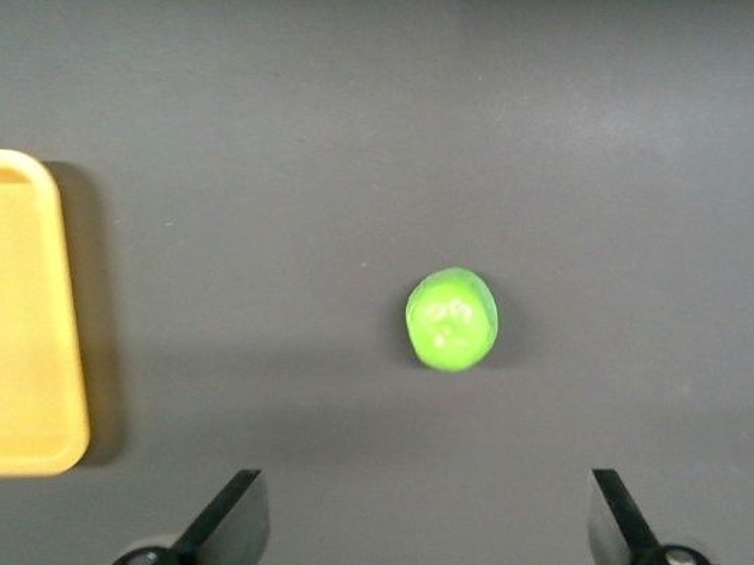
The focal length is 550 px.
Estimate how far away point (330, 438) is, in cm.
48.0
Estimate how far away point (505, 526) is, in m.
0.492
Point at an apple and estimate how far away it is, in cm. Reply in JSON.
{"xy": [453, 320], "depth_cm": 39.1}
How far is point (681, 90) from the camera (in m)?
0.428
